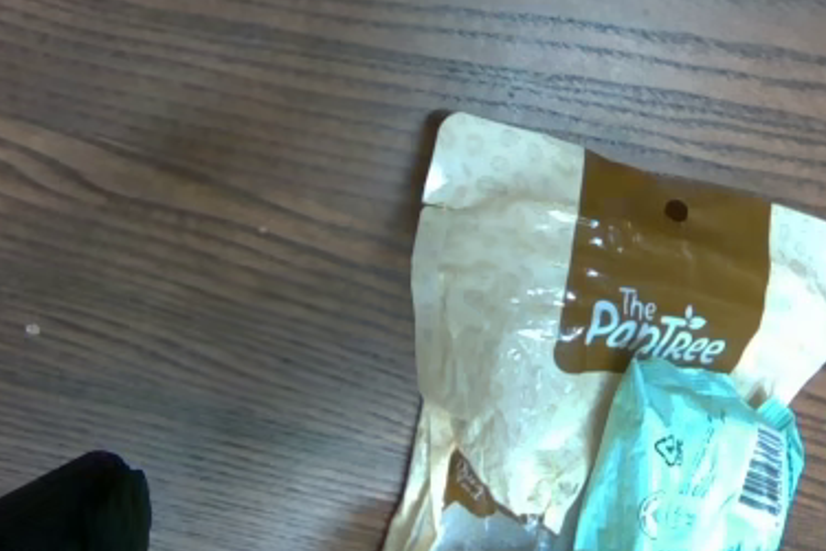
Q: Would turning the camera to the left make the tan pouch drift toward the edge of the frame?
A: yes
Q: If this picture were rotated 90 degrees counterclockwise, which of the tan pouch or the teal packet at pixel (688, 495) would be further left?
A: the tan pouch
